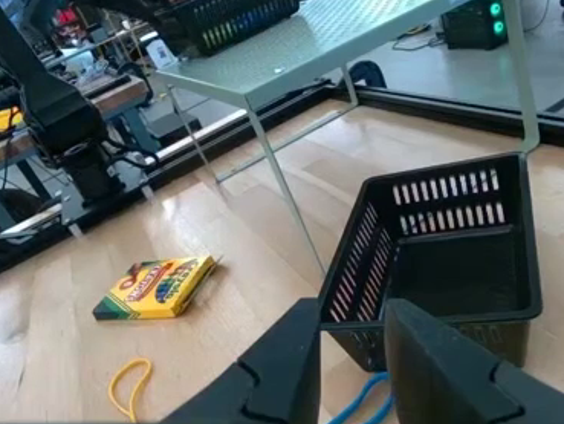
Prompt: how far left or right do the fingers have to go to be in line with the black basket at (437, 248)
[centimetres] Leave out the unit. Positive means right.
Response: +8.0

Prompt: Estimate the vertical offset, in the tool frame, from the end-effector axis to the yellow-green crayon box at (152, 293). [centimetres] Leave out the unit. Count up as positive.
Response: -14.5

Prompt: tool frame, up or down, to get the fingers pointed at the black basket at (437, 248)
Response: down

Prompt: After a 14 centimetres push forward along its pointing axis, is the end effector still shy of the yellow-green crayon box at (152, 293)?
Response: yes

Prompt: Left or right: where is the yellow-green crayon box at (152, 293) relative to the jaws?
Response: left

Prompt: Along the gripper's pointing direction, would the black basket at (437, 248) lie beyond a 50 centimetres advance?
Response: no

